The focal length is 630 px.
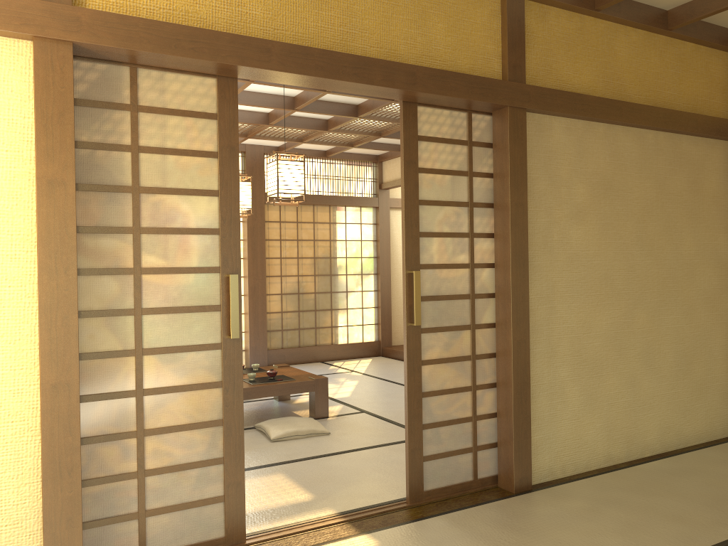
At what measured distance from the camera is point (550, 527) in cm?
313

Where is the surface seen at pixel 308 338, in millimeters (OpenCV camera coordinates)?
(-789, 929, 8909)

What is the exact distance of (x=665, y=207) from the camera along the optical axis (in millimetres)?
4394

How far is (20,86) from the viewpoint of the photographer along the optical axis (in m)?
2.46

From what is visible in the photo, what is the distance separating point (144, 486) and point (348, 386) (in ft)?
14.1

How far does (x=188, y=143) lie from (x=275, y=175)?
1708mm

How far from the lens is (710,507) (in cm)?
336

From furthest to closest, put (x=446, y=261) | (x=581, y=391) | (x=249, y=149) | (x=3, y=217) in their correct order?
(x=249, y=149) → (x=581, y=391) → (x=446, y=261) → (x=3, y=217)

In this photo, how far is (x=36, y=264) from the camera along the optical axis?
2.49 meters

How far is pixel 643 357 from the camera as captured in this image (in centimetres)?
427

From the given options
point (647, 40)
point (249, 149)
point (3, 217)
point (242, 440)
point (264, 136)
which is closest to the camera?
point (3, 217)

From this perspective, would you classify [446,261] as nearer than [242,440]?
No

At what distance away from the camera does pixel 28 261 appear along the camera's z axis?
97.3 inches

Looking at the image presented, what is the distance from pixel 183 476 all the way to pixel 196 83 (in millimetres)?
1815

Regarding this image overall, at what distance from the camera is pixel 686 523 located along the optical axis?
3153 millimetres

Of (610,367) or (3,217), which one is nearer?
(3,217)

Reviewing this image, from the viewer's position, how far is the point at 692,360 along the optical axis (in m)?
4.54

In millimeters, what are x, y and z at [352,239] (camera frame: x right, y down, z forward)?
(-172, -485, 9259)

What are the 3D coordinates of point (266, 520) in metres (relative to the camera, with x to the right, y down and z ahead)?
(-0.51, 1.29, 3.29)

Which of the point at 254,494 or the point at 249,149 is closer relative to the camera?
the point at 254,494

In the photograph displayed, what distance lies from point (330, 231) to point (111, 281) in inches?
252

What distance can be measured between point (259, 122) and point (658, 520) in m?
5.36

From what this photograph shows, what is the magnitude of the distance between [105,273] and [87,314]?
0.62 feet
